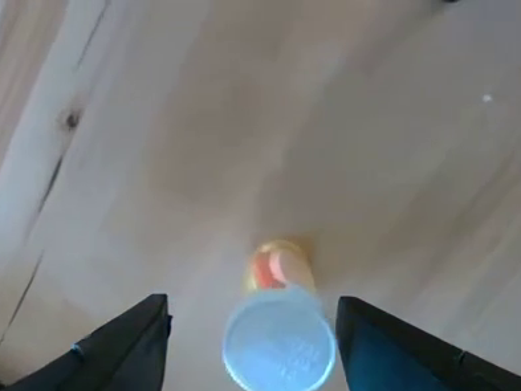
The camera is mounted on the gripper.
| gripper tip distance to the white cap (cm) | 0.9 |
